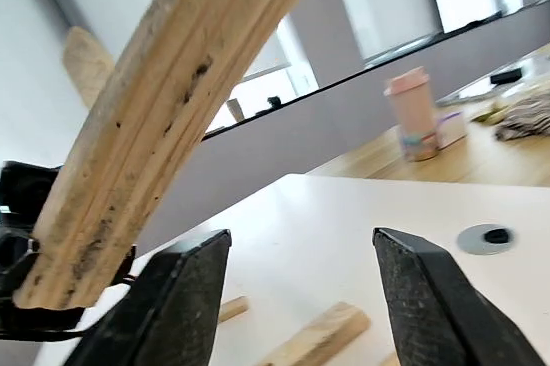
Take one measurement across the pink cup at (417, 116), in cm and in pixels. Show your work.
Actual size ≈ 17.8 cm
Opposite edges: (403, 75), (431, 156)
Apparent size = √((431 − 403)² + (156 − 75)²) = 86 px
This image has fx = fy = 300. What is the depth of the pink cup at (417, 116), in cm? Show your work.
Depth = focal length × actual size / apparent size = 300 × 17.8 / 86 = 62.1 cm
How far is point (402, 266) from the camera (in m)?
0.08
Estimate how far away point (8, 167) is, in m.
0.20
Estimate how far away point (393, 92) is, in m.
0.64
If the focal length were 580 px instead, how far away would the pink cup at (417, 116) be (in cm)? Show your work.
Depth = focal length × actual size / apparent size = 580 × 17.8 / 86 = 120.0 cm
